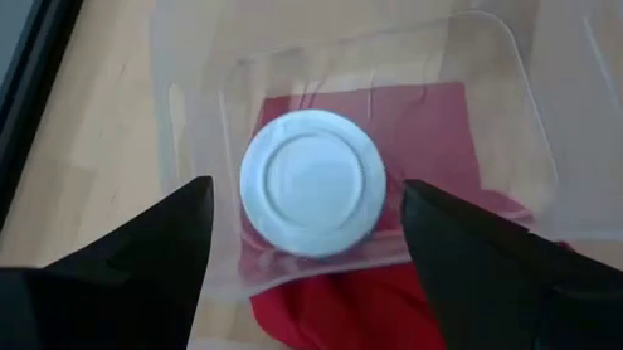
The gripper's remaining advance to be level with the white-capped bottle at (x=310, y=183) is 15 millimeters.
